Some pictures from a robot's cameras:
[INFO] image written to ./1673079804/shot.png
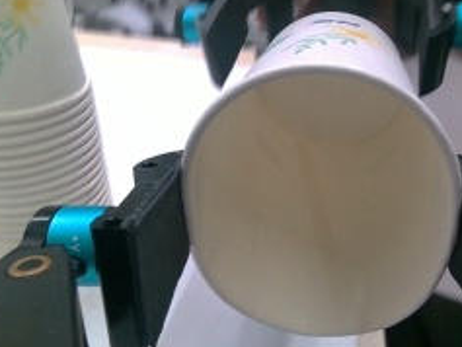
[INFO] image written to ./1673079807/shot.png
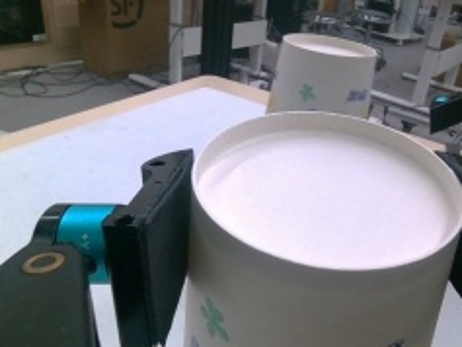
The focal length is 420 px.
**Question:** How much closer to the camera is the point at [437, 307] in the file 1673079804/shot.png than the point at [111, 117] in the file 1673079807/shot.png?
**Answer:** 21.8cm

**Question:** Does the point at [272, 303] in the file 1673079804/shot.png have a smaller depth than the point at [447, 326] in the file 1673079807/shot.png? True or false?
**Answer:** true

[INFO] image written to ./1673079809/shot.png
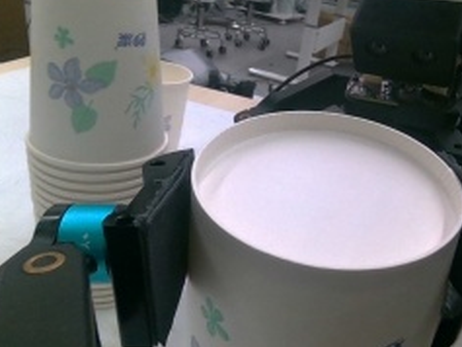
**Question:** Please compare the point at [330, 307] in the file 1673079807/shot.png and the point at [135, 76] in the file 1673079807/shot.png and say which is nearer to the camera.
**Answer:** the point at [330, 307] in the file 1673079807/shot.png

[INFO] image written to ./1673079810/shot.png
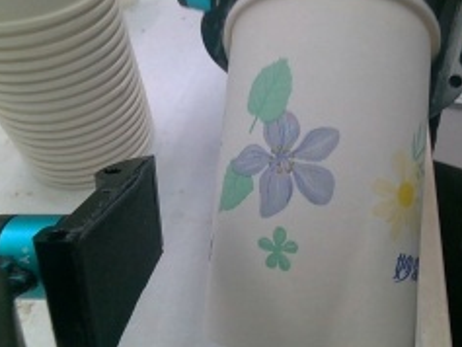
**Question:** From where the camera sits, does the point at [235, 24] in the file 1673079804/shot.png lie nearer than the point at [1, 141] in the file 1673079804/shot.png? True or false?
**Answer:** true

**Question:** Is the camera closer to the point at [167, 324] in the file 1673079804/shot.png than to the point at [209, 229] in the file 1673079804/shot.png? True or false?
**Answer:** false

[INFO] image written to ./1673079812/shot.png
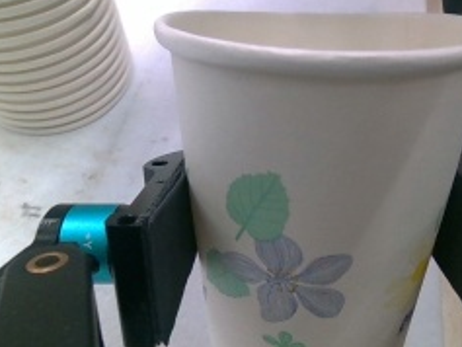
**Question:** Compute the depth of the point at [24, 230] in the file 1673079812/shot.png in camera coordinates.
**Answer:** 17.5cm

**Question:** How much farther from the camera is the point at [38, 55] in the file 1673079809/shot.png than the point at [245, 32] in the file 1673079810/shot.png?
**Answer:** 9.4cm

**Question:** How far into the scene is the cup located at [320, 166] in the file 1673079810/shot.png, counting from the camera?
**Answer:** 9.0cm

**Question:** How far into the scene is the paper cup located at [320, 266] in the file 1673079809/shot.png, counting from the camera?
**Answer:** 5.9cm

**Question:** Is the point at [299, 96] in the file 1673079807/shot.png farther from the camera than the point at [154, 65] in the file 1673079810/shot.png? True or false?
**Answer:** false

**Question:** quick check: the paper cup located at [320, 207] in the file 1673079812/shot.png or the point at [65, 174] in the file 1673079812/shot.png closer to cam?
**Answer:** the paper cup located at [320, 207] in the file 1673079812/shot.png

